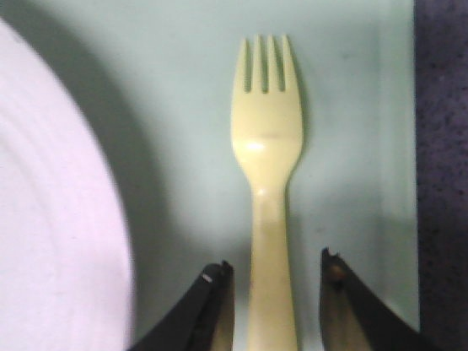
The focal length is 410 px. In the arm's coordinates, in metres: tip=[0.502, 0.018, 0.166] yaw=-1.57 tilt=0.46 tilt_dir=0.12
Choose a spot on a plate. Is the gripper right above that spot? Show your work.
Plate: at (66, 275)
Spot straight below the gripper: (282, 276)
Offset right in the image: about -0.081 m
Offset up in the image: about 0.002 m
Image right, in the arm's axes = (cos(yaw), sin(yaw)) = (cos(-1.57), sin(-1.57)) = (0.001, -1.000)
Image up, in the arm's axes = (-sin(yaw), cos(yaw)) = (1.000, 0.001)
Move = offset right * image right + offset up * image up = -0.081 * (0.001, -1.000) + 0.002 * (1.000, 0.001) = (0.002, 0.081) m
New position = tip + move = (0.502, 0.018) + (0.002, 0.081) = (0.504, 0.099) m
Length of the move = sqrt(0.002^2 + 0.081^2) = 0.081 m
Lined up (within 0.02 m)? 0.081 >= 0.02, so no
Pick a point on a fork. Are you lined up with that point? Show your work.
Fork: at (266, 134)
Spot straight below the gripper: (282, 276)
Offset right in the image: about -0.004 m
Offset up in the image: about 0.051 m
Image right, in the arm's axes = (cos(yaw), sin(yaw)) = (cos(-1.57), sin(-1.57)) = (0.001, -1.000)
Image up, in the arm's axes = (-sin(yaw), cos(yaw)) = (1.000, 0.001)
Move = offset right * image right + offset up * image up = -0.004 * (0.001, -1.000) + 0.051 * (1.000, 0.001) = (0.051, 0.004) m
New position = tip + move = (0.502, 0.018) + (0.051, 0.004) = (0.553, 0.022) m
Length of the move = sqrt(0.051^2 + 0.004^2) = 0.051 m
Lined up (within 0.02 m)? 0.051 >= 0.02, so no
